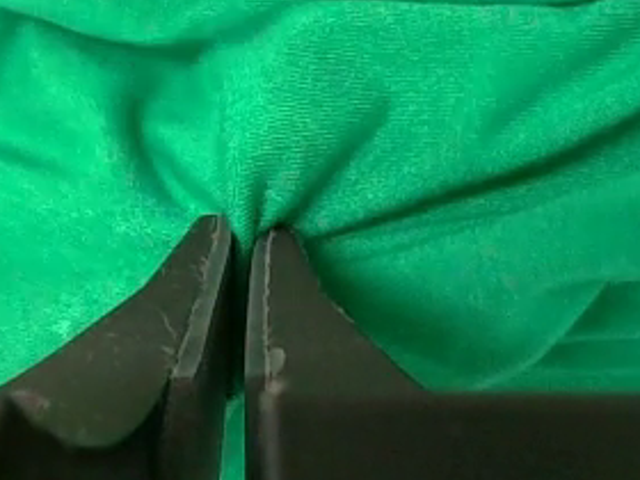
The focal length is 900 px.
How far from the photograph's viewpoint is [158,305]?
4.13 inches

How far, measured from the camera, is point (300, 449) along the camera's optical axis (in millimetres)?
34

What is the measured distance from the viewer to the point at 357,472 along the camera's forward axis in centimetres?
3.4

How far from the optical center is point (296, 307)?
0.347 ft

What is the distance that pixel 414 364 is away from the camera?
139 mm

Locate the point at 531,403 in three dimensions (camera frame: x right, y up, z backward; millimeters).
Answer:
(8, -6, -36)

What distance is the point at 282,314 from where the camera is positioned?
10.3 centimetres

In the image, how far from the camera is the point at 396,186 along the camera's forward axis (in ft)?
0.422

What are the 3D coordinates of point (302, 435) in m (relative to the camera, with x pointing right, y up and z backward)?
(-0.001, -0.007, -0.035)

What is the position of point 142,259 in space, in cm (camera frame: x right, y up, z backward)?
(-3.0, -0.3, -15.0)

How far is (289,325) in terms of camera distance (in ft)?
0.328

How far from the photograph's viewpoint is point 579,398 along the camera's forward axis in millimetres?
36
